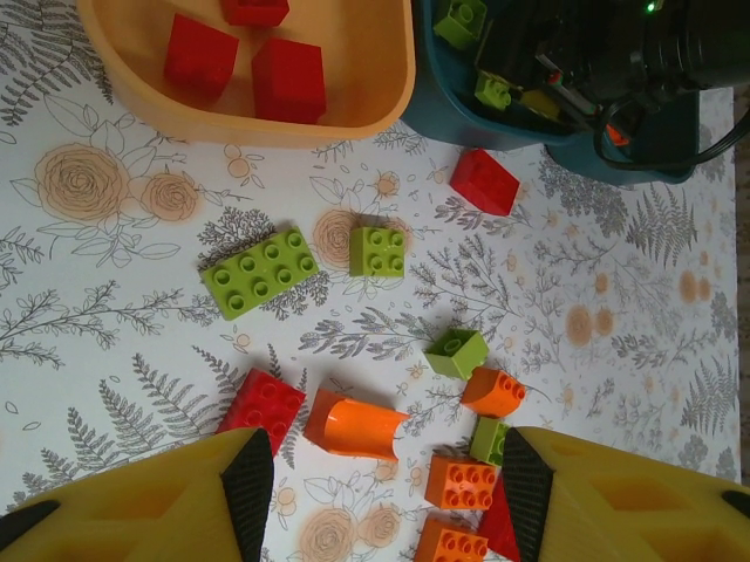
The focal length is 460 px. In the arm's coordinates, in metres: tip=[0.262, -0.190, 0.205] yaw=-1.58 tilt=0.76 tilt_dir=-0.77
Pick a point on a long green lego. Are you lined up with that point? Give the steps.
Long green lego: at (258, 272)
Where the gripper would land if lowered straight down: (198, 368)
Offset right in the image ≈ 0.031 m
Offset up in the image ≈ 0.054 m
Image right, in the arm's axes = (cos(yaw), sin(yaw)) = (cos(-1.58), sin(-1.58)) = (-0.009, -1.000)
Image up, in the arm's axes = (-sin(yaw), cos(yaw)) = (1.000, -0.009)
Move = offset right × image right + offset up × image up = 0.031 × (-0.009, -1.000) + 0.054 × (1.000, -0.009) = (0.054, -0.031) m
Goal = tip + move = (0.262, -0.190) + (0.054, -0.031) = (0.316, -0.221) m
Length of the move = √(0.054² + (-0.031)²) = 0.062 m
Lined up (within 0.02 m)? 0.062 ≥ 0.02, so no
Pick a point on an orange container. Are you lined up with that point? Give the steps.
Orange container: at (387, 105)
Where the gripper would land if lowered straight down: (198, 368)
Offset right in the image ≈ 0.088 m
Offset up in the image ≈ 0.147 m
Image right, in the arm's axes = (cos(yaw), sin(yaw)) = (cos(-1.58), sin(-1.58)) = (-0.009, -1.000)
Image up, in the arm's axes = (-sin(yaw), cos(yaw)) = (1.000, -0.009)
Move = offset right × image right + offset up × image up = 0.088 × (-0.009, -1.000) + 0.147 × (1.000, -0.009) = (0.146, -0.089) m
Goal = tip + move = (0.262, -0.190) + (0.146, -0.089) = (0.408, -0.279) m
Length of the move = √(0.146² + (-0.089)²) = 0.171 m
Lined up (within 0.02 m)? 0.171 ≥ 0.02, so no
